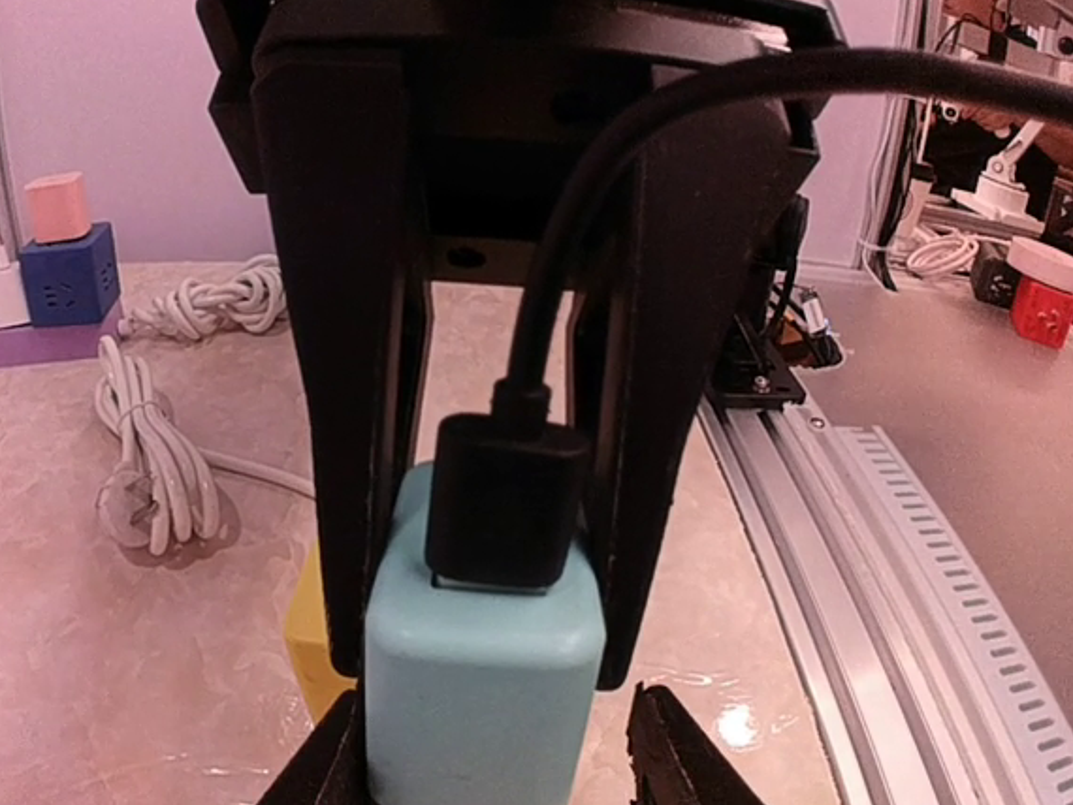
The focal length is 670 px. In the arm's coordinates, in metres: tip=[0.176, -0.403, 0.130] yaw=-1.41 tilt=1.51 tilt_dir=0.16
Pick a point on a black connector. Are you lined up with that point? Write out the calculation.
Black connector: pixel (507, 488)
Where the gripper would land if lowered vertically: (503, 715)
Error right in the picture ~ -0.001 m
Error up in the picture ~ -0.006 m (measured in the arm's xy plane; from this camera angle, the point appears above the landing spot)
Picture right, in the arm's axes = (cos(yaw), sin(yaw)) = (cos(-1.41), sin(-1.41)) = (0.160, -0.987)
Picture up, in the arm's axes = (-sin(yaw), cos(yaw)) = (0.987, 0.160)
Move = error right * picture right + error up * picture up = -0.001 * (0.160, -0.987) + (-0.006) * (0.987, 0.160) = (-0.006, 0.000) m
Goal = tip + move = (0.176, -0.403) + (-0.006, 0.000) = (0.170, -0.403) m
Distance to move = sqrt((-0.006)**2 + 0.000**2) = 0.006 m
Lined up (within 0.02 m)? 0.006 < 0.02, so yes
